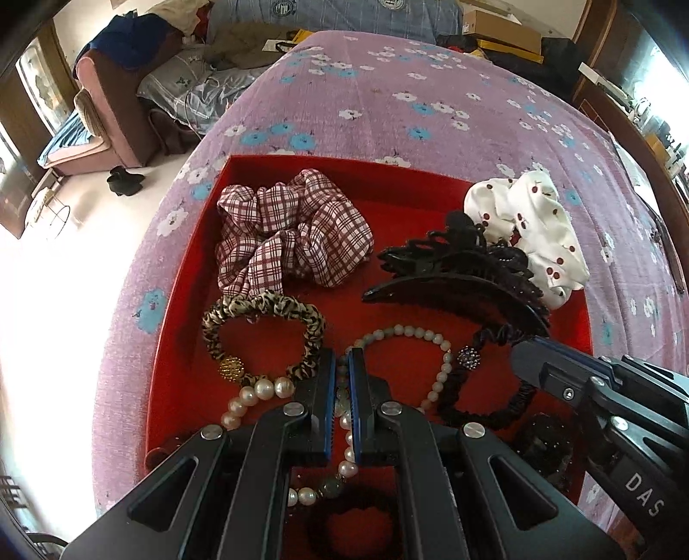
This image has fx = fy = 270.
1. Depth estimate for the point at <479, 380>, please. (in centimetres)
That's 12.7cm.
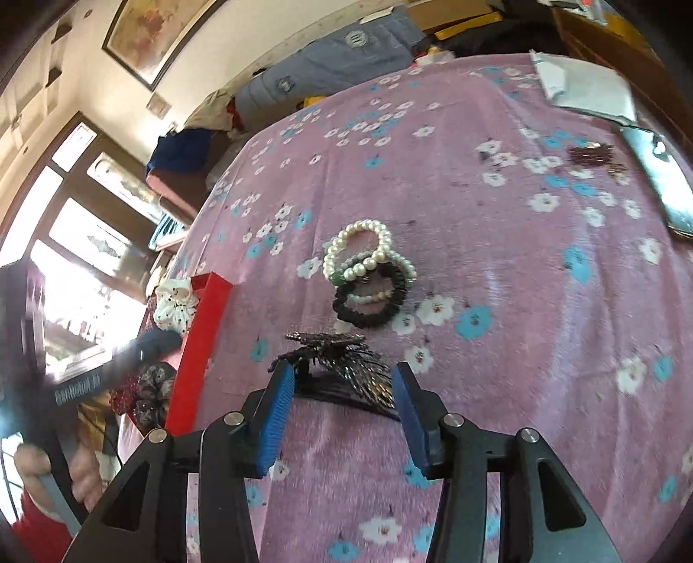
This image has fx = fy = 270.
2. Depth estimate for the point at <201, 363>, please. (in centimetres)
That's 27.0cm.
